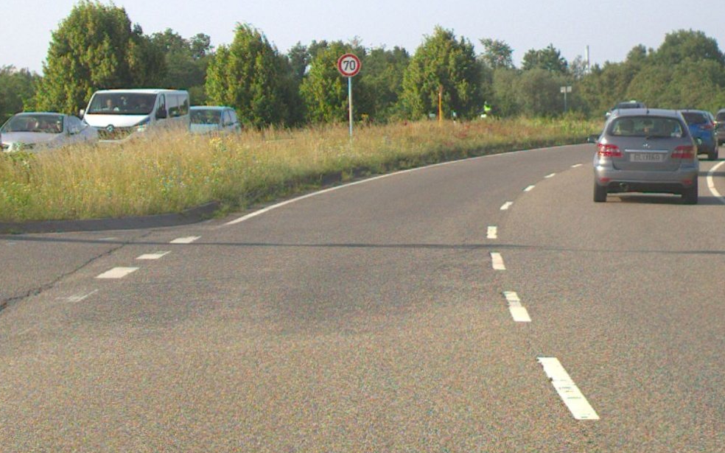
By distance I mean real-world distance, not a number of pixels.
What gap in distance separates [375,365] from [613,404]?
225 cm

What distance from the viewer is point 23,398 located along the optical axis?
13212 mm

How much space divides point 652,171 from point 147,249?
1629cm

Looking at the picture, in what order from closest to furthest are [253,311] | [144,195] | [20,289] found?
[253,311], [20,289], [144,195]

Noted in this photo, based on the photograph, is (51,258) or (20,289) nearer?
(20,289)

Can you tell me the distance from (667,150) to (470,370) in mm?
27143

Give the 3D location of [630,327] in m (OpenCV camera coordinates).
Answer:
(1.92, 0.72, 18.12)

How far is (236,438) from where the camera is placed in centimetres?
1172

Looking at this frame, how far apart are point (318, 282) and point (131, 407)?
926cm

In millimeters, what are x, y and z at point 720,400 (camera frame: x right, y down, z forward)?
(1931, 928, 13650)

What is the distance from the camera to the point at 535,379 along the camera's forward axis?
1447 centimetres

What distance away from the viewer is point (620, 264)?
25480 mm

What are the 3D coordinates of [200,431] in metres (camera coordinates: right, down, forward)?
(-0.77, 0.96, 12.00)

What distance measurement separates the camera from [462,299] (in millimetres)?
20407

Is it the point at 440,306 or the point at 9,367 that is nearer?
the point at 9,367

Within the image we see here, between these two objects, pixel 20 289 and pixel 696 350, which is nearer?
pixel 696 350

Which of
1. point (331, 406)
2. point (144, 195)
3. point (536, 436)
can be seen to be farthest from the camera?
point (144, 195)

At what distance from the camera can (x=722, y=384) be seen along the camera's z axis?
1445cm

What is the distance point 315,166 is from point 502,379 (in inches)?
1345

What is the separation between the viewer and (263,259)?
25557 mm

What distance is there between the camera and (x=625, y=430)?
12102 millimetres

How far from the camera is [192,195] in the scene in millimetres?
34119

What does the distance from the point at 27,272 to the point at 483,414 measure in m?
10.8
